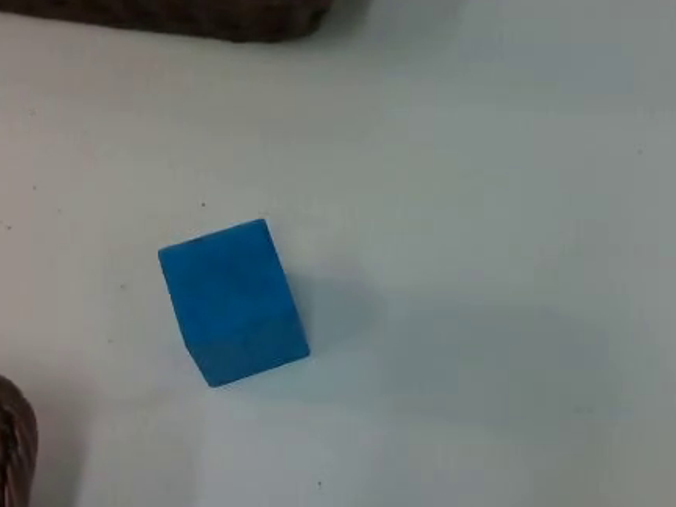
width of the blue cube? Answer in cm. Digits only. 4.7
